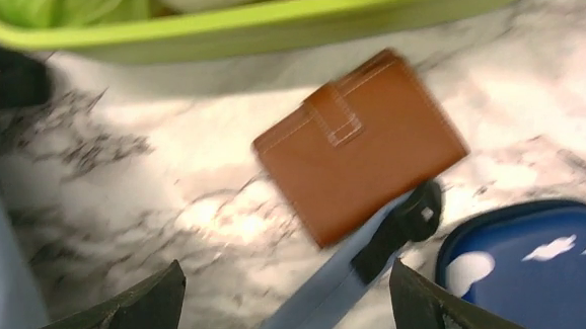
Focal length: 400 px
**Question:** Where along the depth axis is the black pull strap at pixel column 22, row 82, counting from the camera? No need to be exact.
**Answer:** approximately 0.27 m

**Question:** Quick check: width of the brown wallet? No need to be exact.
**Answer:** approximately 0.10 m

